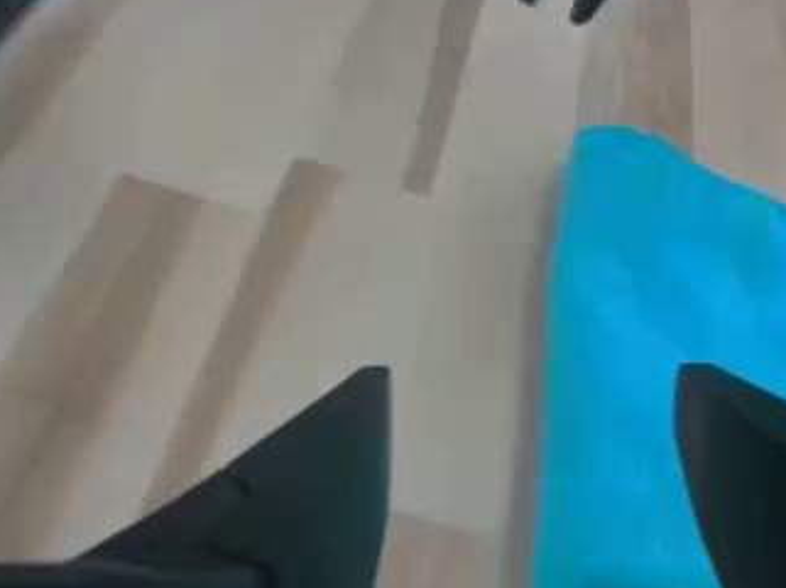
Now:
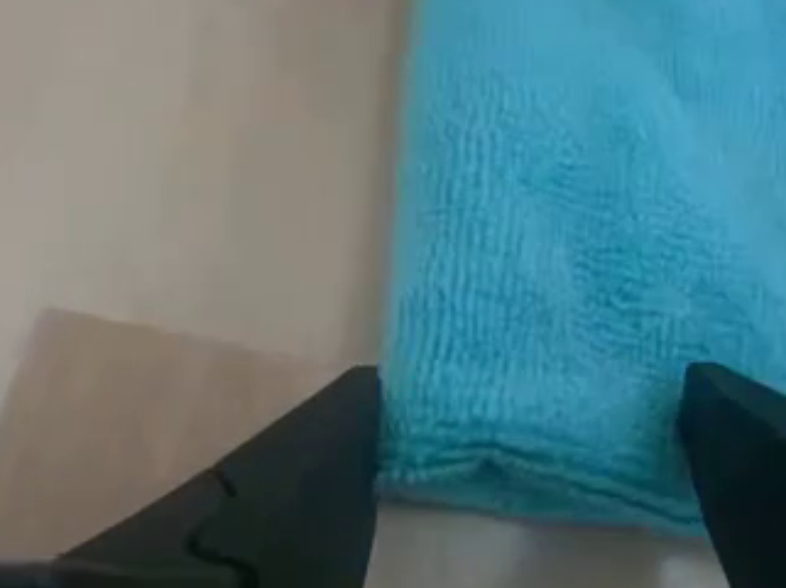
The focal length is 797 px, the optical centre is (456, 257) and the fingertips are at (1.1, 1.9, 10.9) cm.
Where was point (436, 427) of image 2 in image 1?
[566, 568]
